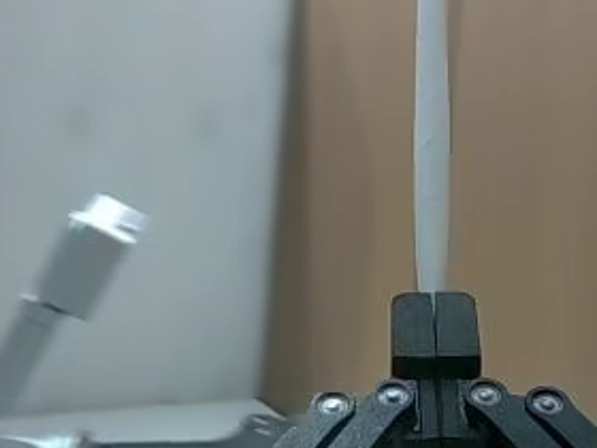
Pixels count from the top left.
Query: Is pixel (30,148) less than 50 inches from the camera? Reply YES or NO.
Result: YES
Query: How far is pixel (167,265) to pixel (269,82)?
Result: Taking depth into account, pixel (167,265) and pixel (269,82) are 10.6 inches apart.
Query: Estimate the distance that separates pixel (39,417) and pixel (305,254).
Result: The distance separating pixel (39,417) and pixel (305,254) is roughly 13.9 inches.
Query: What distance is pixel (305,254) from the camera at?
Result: From where the picture was taken, pixel (305,254) is about 41.3 inches away.
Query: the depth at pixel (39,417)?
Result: From the lens, pixel (39,417) is about 39.8 inches away.
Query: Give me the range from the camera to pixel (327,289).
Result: Pixel (327,289) appears at a camera distance of 39.3 inches.
